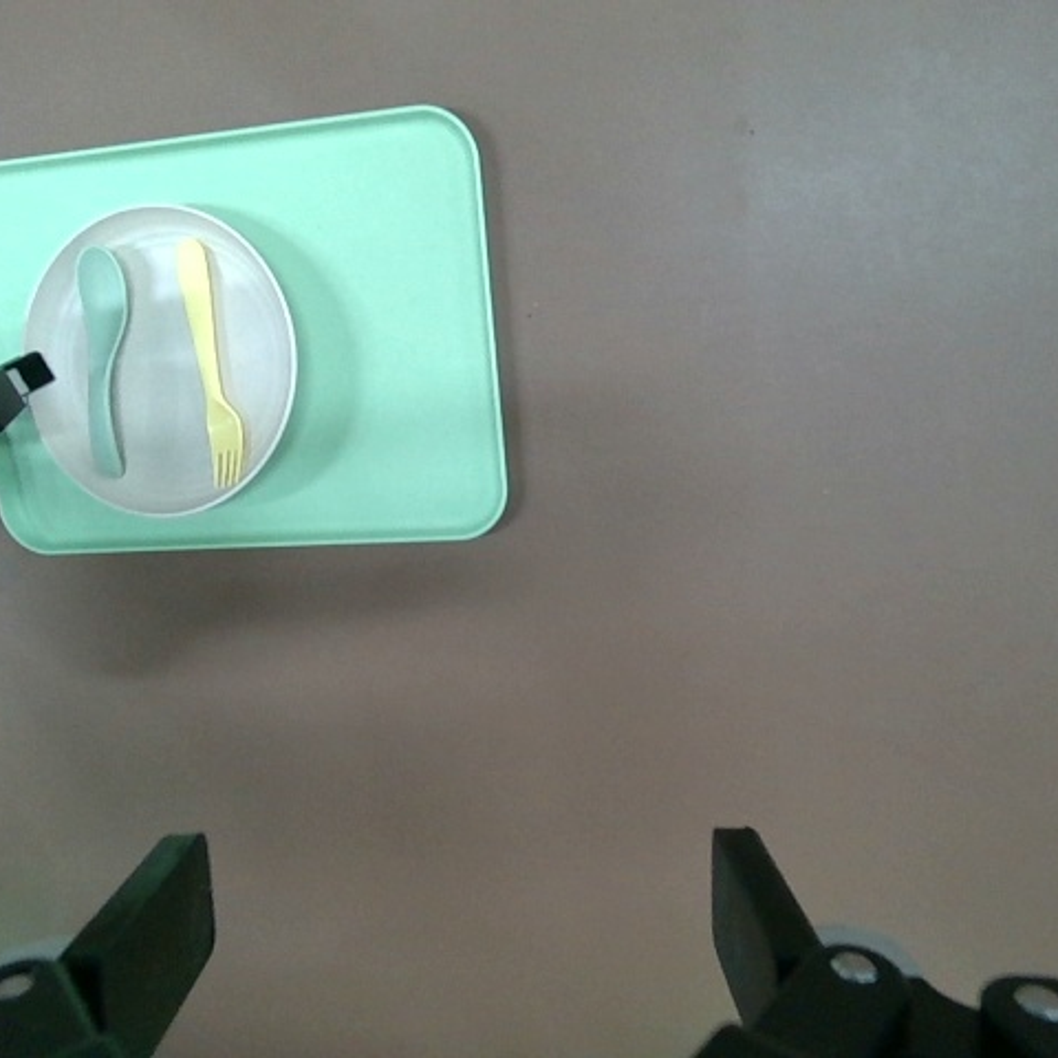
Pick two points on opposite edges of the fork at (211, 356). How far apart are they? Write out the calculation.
Actual size ≈ 16.2 cm
Edges: (190, 238), (234, 483)
Size in pixels = √((234 − 190)² + (483 − 238)²) = 249 px
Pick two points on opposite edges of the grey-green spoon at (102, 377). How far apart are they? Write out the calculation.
Actual size ≈ 14.9 cm
Edges: (102, 250), (102, 472)
Size in pixels = 472 − 250 = 222 px
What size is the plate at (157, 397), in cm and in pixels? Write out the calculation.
Actual size ≈ 20.1 cm
Edges: (144, 209), (179, 513)
Size in pixels = √((179 − 144)² + (513 − 209)²) = 306 px
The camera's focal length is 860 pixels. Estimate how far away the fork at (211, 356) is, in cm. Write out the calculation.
Distance = focal length × actual size ÷ size in pixels = 860 × 16.2 ÷ 249 = 56.0 cm
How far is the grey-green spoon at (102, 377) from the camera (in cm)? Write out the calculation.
Distance = focal length × actual size ÷ size in pixels = 860 × 14.9 ÷ 222 = 57.7 cm
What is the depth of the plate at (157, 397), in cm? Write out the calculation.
Distance = focal length × actual size ÷ size in pixels = 860 × 20.1 ÷ 306 = 56.5 cm
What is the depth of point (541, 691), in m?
0.594
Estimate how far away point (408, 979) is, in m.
0.682
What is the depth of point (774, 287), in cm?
49.9
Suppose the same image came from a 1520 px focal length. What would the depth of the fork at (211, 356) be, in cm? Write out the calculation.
Distance = focal length × actual size ÷ size in pixels = 1520 × 16.2 ÷ 249 = 98.9 cm
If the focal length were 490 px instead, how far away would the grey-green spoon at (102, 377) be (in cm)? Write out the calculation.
Distance = focal length × actual size ÷ size in pixels = 490 × 14.9 ÷ 222 = 32.9 cm
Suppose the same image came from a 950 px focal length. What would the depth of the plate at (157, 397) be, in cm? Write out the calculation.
Distance = focal length × actual size ÷ size in pixels = 950 × 20.1 ÷ 306 = 62.4 cm
